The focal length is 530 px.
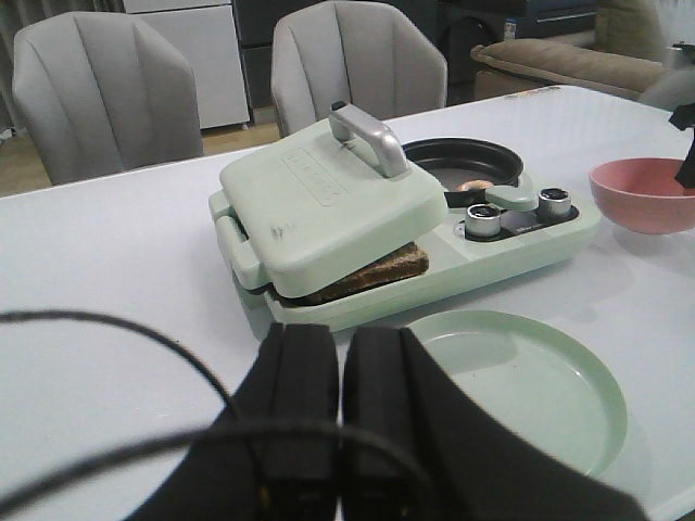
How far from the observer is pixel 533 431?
0.38 metres

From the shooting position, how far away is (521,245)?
1.628ft

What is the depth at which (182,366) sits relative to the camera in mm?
470

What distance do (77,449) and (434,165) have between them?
0.49m

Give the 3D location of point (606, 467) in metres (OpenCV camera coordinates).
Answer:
(0.164, 0.147, 0.341)

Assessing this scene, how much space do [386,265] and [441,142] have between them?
0.30 metres

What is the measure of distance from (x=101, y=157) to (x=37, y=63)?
0.30m

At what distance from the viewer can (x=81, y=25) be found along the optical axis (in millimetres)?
1547

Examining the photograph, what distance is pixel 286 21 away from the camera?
137.0cm

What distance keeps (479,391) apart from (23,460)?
1.130 ft

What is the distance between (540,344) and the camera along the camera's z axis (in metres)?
0.45

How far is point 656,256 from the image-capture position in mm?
571

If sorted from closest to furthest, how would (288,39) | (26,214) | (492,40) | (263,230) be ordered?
1. (263,230)
2. (26,214)
3. (288,39)
4. (492,40)

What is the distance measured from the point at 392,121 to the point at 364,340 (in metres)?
0.94

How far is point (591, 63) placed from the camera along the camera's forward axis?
1.52 metres

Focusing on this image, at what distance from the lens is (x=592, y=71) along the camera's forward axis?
149.9 centimetres

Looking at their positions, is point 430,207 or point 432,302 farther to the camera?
point 432,302

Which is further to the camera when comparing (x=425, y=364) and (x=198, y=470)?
(x=425, y=364)

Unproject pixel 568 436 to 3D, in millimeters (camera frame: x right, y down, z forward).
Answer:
(153, 139, 373)

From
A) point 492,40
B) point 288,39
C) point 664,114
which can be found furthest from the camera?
point 492,40

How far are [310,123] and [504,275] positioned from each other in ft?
3.16

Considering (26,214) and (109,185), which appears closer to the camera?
(26,214)

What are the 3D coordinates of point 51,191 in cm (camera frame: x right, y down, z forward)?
(-45.4, -6.9, 82.2)
